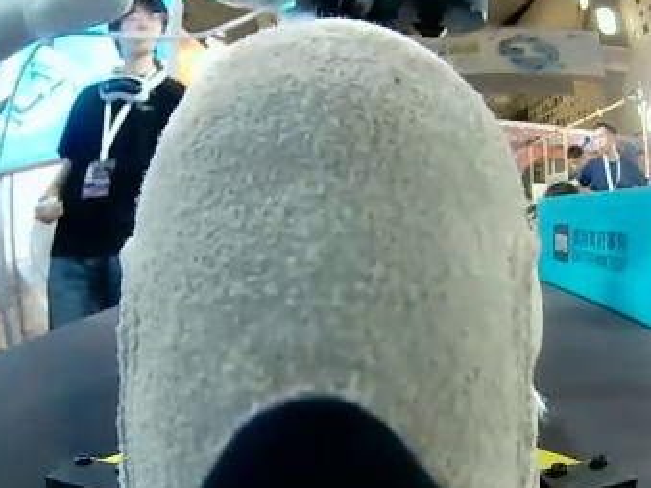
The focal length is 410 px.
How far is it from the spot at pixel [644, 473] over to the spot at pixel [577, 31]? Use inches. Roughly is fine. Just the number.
263
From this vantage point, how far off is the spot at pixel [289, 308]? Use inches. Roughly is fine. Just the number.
2
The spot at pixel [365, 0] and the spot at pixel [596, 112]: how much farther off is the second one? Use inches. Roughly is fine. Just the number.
184
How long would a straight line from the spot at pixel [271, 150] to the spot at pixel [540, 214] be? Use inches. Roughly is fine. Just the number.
26
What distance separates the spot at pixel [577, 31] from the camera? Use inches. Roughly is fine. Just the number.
182
